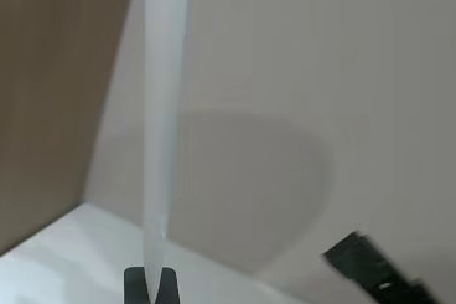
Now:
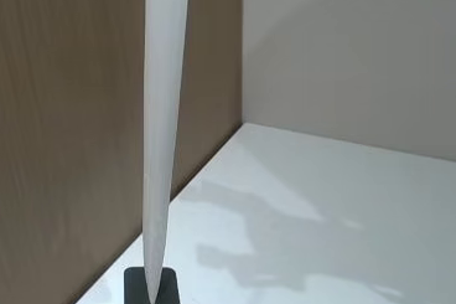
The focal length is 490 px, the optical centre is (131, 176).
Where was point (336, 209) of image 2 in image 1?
hidden
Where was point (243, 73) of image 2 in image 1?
[92, 161]
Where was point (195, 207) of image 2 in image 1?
[24, 264]
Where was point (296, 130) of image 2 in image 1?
[124, 219]
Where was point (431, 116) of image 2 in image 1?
[223, 230]
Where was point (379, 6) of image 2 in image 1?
[201, 139]
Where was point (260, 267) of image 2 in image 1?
out of view
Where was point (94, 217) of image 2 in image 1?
out of view
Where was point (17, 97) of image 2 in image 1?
out of view
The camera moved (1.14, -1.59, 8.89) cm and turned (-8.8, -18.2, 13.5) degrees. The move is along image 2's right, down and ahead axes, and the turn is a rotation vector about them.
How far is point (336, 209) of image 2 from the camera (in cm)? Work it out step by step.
Match in image 1: hidden, so can't triangulate
Depth by eye ~ 53.8 cm
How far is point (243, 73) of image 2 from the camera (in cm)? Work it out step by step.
Match in image 1: (92, 161)
Lens distortion: small
Without the rotation = (92, 161) rotated by (8.8, 18.2, -13.5) degrees = (238, 75)
Parallax in x = 238 - 243 = -5 px, too small to triangulate
Depth by eye ~ 68.2 cm
